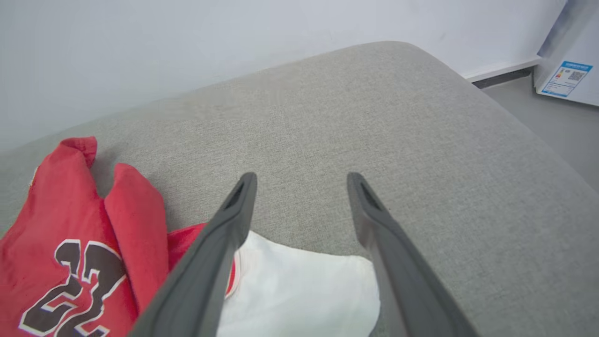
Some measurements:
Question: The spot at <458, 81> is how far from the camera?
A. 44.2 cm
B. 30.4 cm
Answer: B.

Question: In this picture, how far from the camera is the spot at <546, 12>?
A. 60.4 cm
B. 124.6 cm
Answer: A.

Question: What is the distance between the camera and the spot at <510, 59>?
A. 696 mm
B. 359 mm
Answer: A.

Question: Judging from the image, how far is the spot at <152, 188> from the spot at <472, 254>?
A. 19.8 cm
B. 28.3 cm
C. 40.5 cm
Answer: B.

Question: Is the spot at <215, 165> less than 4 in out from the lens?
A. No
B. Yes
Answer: A.

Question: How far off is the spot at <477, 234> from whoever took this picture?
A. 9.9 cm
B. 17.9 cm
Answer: B.

